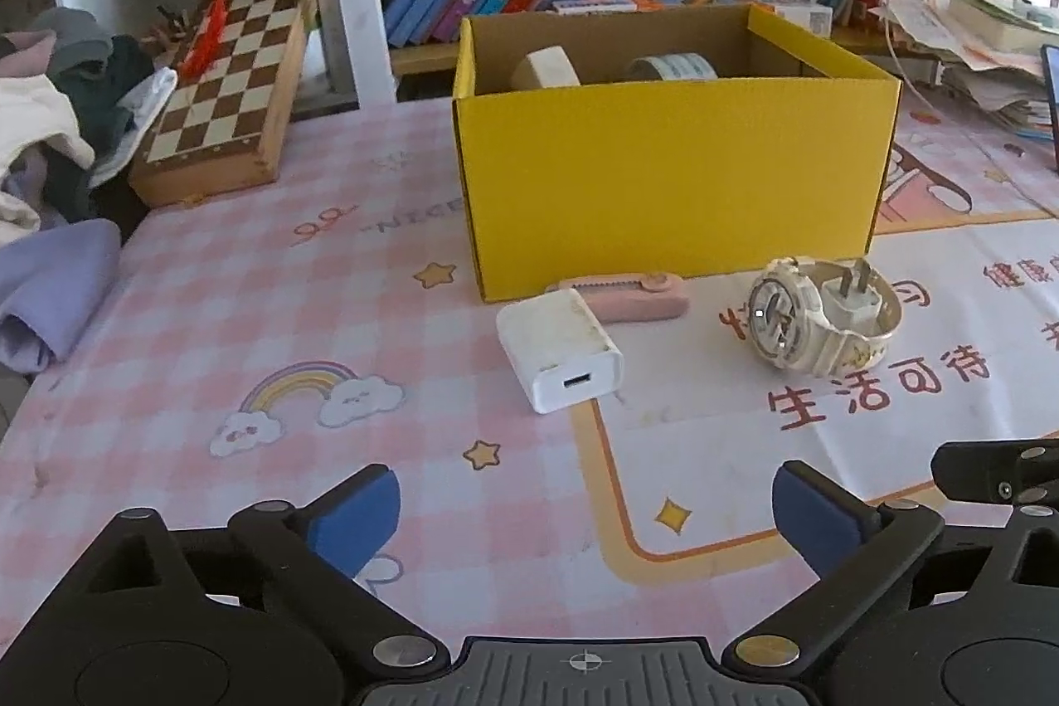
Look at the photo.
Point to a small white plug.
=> 855,294
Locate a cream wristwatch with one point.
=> 815,319
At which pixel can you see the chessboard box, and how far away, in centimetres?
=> 226,97, 47.0 cm
